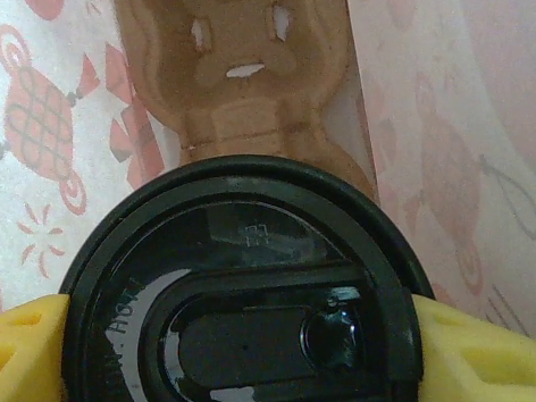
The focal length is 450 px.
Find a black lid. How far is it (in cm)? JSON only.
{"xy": [240, 293], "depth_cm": 9.0}
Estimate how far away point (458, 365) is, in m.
0.067
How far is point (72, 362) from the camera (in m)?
0.087
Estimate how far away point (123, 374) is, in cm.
8.8
